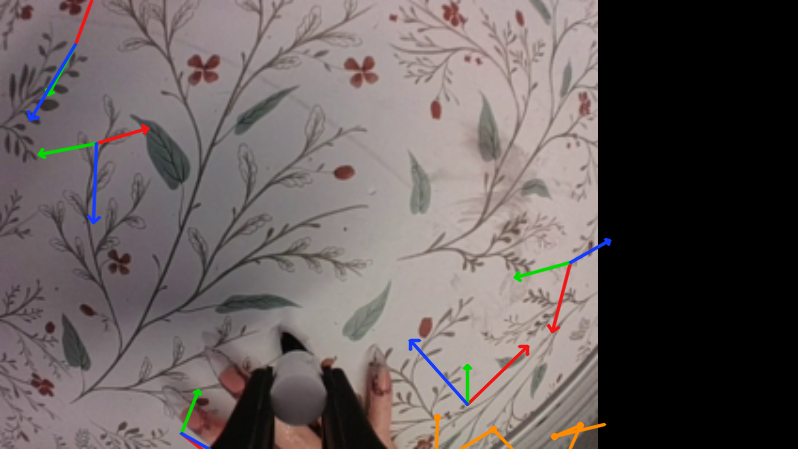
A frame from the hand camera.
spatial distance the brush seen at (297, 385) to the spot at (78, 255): 11.0 centimetres
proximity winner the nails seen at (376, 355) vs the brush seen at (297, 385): the brush
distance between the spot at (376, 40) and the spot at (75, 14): 13.5 centimetres
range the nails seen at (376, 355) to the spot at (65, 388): 17.2 centimetres
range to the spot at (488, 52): 11.8 centimetres
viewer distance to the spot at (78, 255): 11.9 centimetres
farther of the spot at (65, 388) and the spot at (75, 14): the spot at (65, 388)
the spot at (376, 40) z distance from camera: 11.4 centimetres
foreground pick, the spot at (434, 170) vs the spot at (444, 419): the spot at (434, 170)
